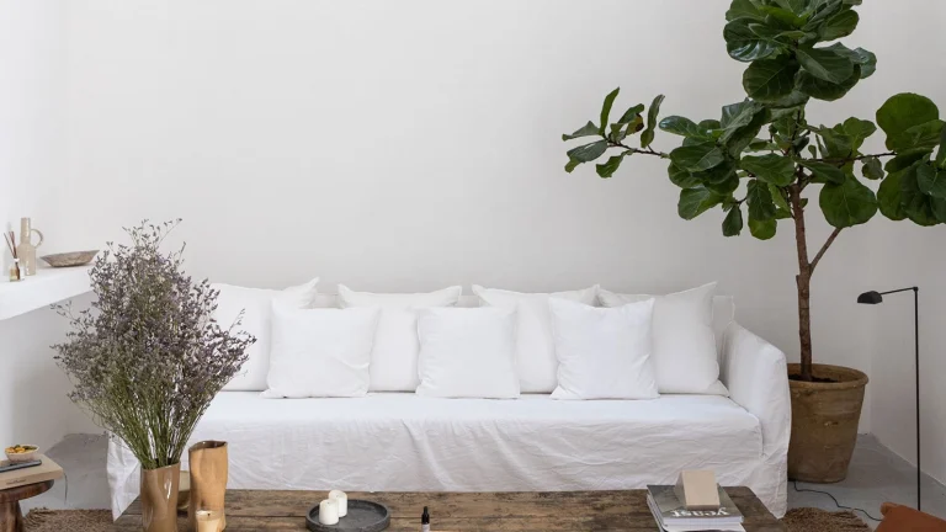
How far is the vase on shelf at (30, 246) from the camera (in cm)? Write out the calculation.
Endpoints: (30, 219), (23, 273)
True span ≈ 26.5 cm
Apparent span = sqrt((30 - 23)^2 + (273 - 219)^2) = 54 px
Focal length ≈ 940 px
Depth = focal length * true span / apparent span = 940 * 26.5 / 54 = 461.3 cm
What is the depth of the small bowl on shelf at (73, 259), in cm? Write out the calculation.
Endpoints: (40, 258), (97, 253)
True span ≈ 29.1 cm
Apparent span = sqrt((97 - 40)^2 + (258 - 253)^2) = 57 px
Depth = focal length * true span / apparent span = 940 * 29.1 / 57 = 479.9 cm
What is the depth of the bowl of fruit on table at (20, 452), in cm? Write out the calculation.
Endpoints: (4, 454), (38, 451)
True span ≈ 12.6 cm
Apparent span = sqrt((38 - 4)^2 + (454 - 451)^2) = 34 px
Depth = focal length * true span / apparent span = 940 * 12.6 / 34 = 348.4 cm
